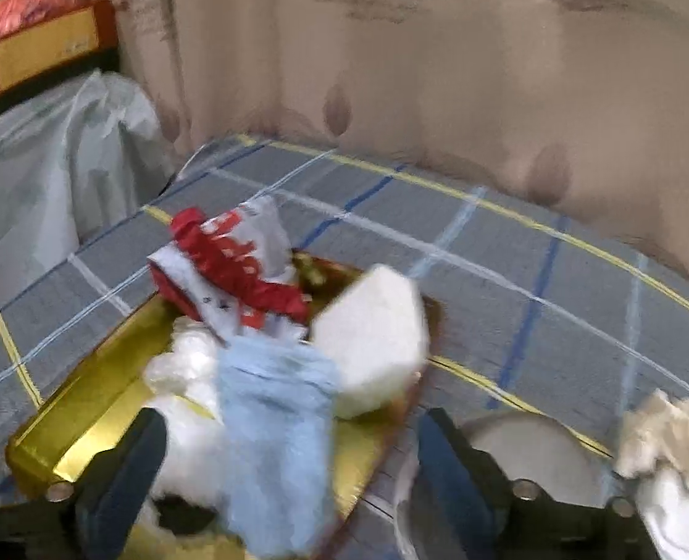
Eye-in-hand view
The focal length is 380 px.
Does the white foam block @ (374, 343) or the spot at (226, 140) sit farther from the camera? Answer in a sentence.
Of the two, the white foam block @ (374, 343) and the spot at (226, 140), the farther is the spot at (226, 140).

If I'm looking through this camera, how far away is the metal bowl @ (533, 447)? Round it. Answer in a sentence.
In this image, the depth of the metal bowl @ (533, 447) is roughly 16 centimetres.

Distance of the light blue fluffy cloth @ (276, 436) from the lens? Round it. Answer in a sentence.
From the look of it, the light blue fluffy cloth @ (276, 436) is 16 centimetres from the camera.

Is the gold tray @ (91, 411) further away from the camera than the spot at (496, 539)? (yes/no)
Yes.

How far from the camera would you say the spot at (501, 277) is? Round it. Answer in a sentence.
In camera coordinates, the spot at (501, 277) has a depth of 32 centimetres.

Depth order question: does the spot at (300, 204) come after the spot at (394, 319) going away from the camera? (yes/no)
Yes.

How far away from the viewer does the spot at (339, 347) sit? Round it. Answer in a sentence.
The range from the camera to the spot at (339, 347) is 21 centimetres.

